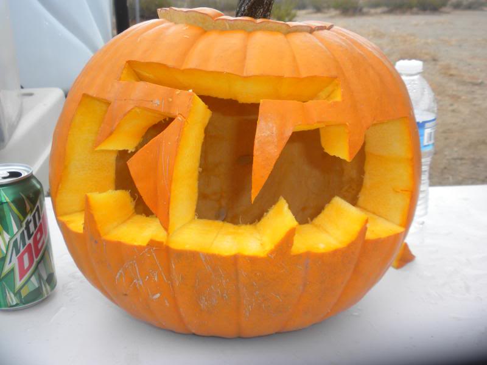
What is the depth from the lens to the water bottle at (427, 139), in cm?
62.7
